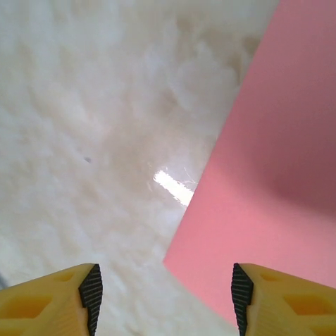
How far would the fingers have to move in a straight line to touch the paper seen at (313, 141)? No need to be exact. The paper seen at (313, 141) is 0.08 metres away.
